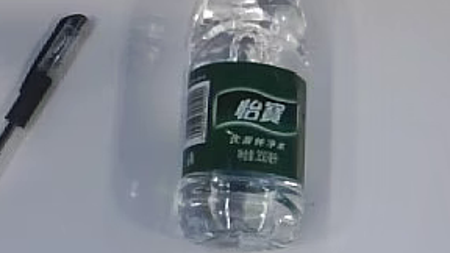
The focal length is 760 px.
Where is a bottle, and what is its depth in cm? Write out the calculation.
Location: (241, 199)
Edges: (188, 74), (306, 77)
Size in the image = sqrt((306 - 188)**2 + (77 - 74)**2) = 118 px
Actual size ~ 5.8 cm
Depth = focal length * actual size / size in the image = 760 * 5.8 / 118 = 37.4 cm
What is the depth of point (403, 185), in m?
0.42
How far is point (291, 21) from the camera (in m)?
0.39
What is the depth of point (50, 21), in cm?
41.5
